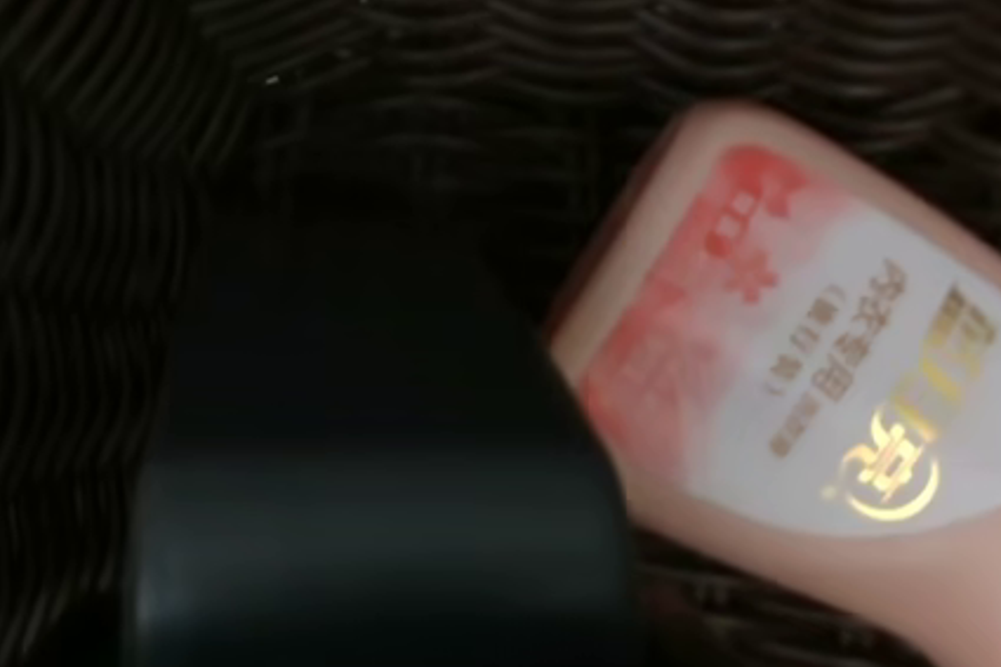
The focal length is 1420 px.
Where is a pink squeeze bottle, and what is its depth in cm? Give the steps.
Pixel: (856, 415)
Edge pixels: (780, 581), (985, 245)
Size in the image = sqrt((985 - 780)**2 + (581 - 245)**2) = 394 px
True size ~ 5.1 cm
Depth = focal length * true size / size in the image = 1420 * 5.1 / 394 = 18.4 cm
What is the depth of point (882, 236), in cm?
18.3
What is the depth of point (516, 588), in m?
0.09
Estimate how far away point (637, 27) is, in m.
0.20
